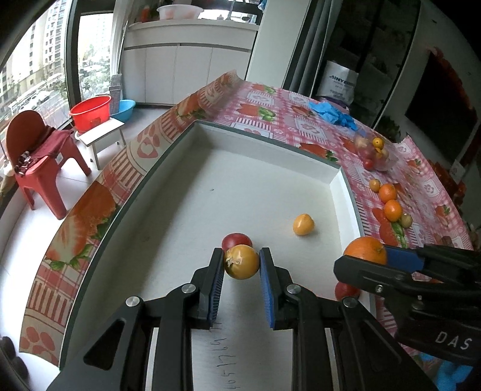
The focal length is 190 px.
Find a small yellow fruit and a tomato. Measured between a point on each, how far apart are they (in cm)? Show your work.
Small yellow fruit: pixel (303, 226), depth: about 16.7 cm
Tomato: pixel (233, 239), depth: about 13.7 cm
Difference across the image: about 6.4 cm
Depth difference = 16.7 - 13.7 = 3.0 cm
Distance = sqrt(difference across the image^2 + depth difference^2) = sqrt(6.4^2 + 3.0^2) = 7.1 cm
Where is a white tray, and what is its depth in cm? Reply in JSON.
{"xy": [219, 182], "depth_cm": 20.0}
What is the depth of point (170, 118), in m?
0.228
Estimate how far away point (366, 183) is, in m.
0.290
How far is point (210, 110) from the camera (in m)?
0.321
